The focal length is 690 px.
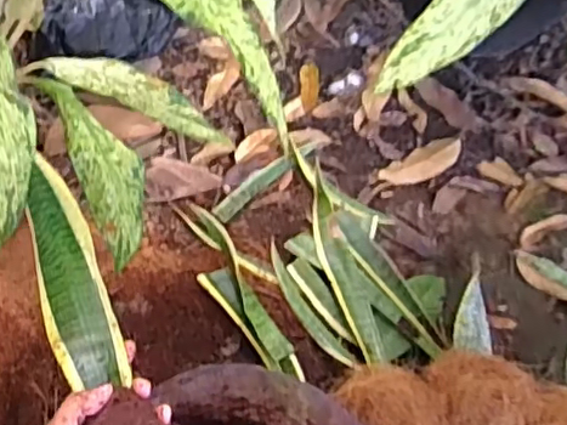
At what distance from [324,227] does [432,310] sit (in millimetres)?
166

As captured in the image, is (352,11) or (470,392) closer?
(470,392)

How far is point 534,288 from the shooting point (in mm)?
1022

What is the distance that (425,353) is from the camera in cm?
90.9

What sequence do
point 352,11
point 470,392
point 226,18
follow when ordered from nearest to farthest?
1. point 226,18
2. point 470,392
3. point 352,11

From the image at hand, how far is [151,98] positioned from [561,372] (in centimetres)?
58.4

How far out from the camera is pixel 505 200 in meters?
1.102

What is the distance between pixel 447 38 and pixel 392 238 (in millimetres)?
278

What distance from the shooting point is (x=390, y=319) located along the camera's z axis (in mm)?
927

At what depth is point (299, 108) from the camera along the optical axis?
42.96 inches

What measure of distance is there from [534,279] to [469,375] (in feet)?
0.798

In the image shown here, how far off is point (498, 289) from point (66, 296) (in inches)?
25.91

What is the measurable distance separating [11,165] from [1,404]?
29.7 centimetres

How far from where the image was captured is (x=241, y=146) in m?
1.025

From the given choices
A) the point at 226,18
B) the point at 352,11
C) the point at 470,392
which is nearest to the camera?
the point at 226,18

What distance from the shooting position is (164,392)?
1.974 feet

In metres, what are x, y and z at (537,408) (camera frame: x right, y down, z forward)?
(0.248, 0.206, 0.819)

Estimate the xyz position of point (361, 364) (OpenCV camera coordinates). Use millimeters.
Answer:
(81, 178, 858)

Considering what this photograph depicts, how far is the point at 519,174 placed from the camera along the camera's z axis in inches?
44.31

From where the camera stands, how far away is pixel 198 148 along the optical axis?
1028mm

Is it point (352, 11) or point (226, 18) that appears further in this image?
point (352, 11)

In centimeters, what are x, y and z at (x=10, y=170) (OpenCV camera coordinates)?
(-22.9, -3.7, 55.3)
